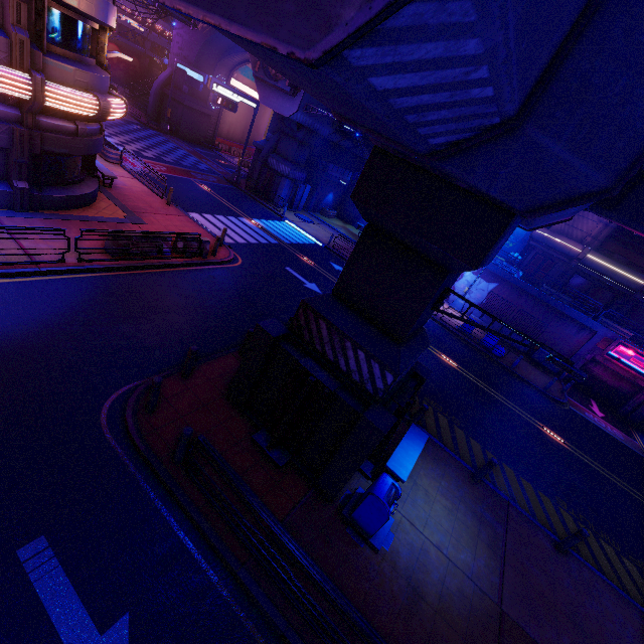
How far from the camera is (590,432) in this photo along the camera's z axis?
1914cm

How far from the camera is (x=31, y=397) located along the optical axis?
23.4 feet

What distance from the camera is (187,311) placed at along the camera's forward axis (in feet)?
39.5

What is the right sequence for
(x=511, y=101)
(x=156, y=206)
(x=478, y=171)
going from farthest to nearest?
(x=156, y=206), (x=478, y=171), (x=511, y=101)

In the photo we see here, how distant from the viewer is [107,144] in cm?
2116

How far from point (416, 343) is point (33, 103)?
14.4m

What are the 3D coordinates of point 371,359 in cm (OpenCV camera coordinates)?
(113, 85, 727)

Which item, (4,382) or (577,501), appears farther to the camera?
(577,501)

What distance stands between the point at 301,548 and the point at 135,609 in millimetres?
2758

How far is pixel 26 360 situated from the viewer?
779 cm

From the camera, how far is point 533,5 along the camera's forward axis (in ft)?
7.64

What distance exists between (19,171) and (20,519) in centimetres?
1233

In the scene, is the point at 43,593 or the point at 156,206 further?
the point at 156,206

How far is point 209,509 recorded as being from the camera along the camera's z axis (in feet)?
21.8

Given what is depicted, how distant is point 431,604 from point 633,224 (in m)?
9.60

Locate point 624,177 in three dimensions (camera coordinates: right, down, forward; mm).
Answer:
(4156, -1985, 4426)

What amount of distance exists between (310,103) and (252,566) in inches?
1167

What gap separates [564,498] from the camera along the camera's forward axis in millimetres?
12586

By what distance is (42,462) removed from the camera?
6246 mm

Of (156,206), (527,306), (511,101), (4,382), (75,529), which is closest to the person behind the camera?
(511,101)

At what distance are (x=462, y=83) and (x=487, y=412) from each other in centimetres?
1600

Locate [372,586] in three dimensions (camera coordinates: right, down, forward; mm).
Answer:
(1072, 5572, 6793)

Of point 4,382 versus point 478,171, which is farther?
point 4,382
